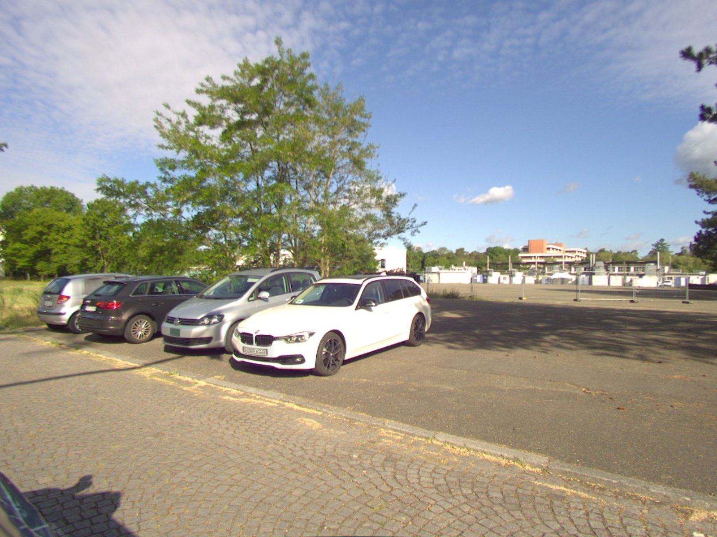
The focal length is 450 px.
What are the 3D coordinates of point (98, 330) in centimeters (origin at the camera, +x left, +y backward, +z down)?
(548, -941, 126)

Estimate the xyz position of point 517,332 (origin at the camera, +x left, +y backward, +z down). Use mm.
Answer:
(-3805, -10701, 1480)

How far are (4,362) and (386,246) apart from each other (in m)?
13.7

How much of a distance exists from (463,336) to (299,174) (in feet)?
42.4

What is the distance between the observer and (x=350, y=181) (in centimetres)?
2065

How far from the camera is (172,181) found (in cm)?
1848

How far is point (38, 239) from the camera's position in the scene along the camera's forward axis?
2856 inches

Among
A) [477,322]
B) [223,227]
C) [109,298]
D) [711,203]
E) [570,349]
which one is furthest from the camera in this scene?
[711,203]

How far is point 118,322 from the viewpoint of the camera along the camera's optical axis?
9.47 meters

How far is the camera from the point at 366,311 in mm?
7543

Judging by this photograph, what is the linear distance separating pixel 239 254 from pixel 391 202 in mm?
8241

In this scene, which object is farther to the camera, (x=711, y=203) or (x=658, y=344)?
(x=711, y=203)

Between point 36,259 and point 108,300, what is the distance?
7589cm

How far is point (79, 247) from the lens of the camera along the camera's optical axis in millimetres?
62913

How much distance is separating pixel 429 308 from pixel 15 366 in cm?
743

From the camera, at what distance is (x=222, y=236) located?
1831 cm

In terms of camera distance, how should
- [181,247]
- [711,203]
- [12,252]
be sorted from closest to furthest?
[181,247] → [711,203] → [12,252]

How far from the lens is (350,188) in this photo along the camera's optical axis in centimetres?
2036

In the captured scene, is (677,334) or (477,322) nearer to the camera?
(677,334)

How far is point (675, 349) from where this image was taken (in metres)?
8.31

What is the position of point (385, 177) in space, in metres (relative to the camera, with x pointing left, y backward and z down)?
(-1.41, -23.43, -4.65)

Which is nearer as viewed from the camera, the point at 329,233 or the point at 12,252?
the point at 329,233

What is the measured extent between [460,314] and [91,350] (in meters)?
10.5
